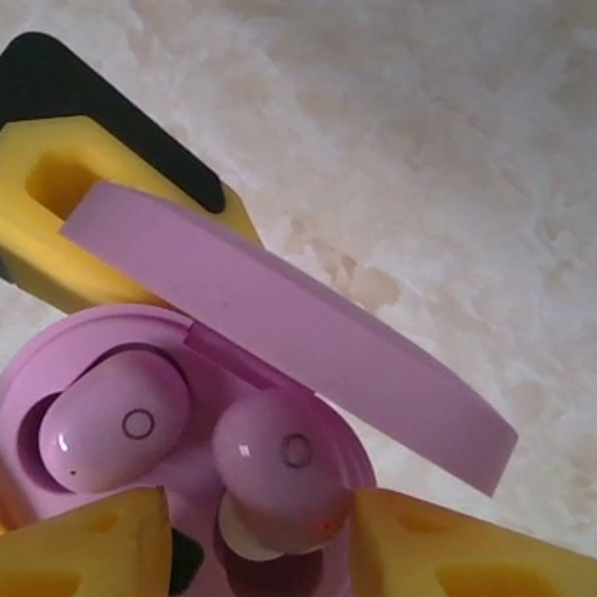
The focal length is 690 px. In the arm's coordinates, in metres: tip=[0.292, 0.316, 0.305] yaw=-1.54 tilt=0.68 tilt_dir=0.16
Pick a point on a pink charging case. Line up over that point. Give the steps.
Pink charging case: pixel (21, 398)
Going straight down, the gripper lands at: (259, 521)
Offset right in the image ≈ -0.032 m
Offset up in the image ≈ 0.016 m
Image right, in the arm's axes = (cos(yaw), sin(yaw)) = (cos(-1.54), sin(-1.54)) = (0.031, -1.000)
Image up, in the arm's axes = (-sin(yaw), cos(yaw)) = (1.000, 0.031)
Move = offset right * image right + offset up * image up = -0.032 * (0.031, -1.000) + 0.016 * (1.000, 0.031) = (0.015, 0.032) m
Goal = tip + move = (0.292, 0.316) + (0.015, 0.032) = (0.307, 0.348) m
Distance to move = sqrt(0.015^2 + 0.032^2) = 0.035 m
Lined up to begin with (within 0.02 m)? 0.035 >= 0.02, so no
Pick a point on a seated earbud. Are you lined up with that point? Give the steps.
Seated earbud: pixel (107, 433)
Going straight down, the gripper lands at: (259, 521)
Offset right in the image ≈ -0.019 m
Offset up in the image ≈ 0.012 m
Image right, in the arm's axes = (cos(yaw), sin(yaw)) = (cos(-1.54), sin(-1.54)) = (0.031, -1.000)
Image up, in the arm's axes = (-sin(yaw), cos(yaw)) = (1.000, 0.031)
Move = offset right * image right + offset up * image up = -0.019 * (0.031, -1.000) + 0.012 * (1.000, 0.031) = (0.011, 0.019) m
Goal = tip + move = (0.292, 0.316) + (0.011, 0.019) = (0.303, 0.335) m
Distance to move = sqrt(0.011^2 + 0.019^2) = 0.022 m
Lined up (within 0.02 m)? 0.022 >= 0.02, so no
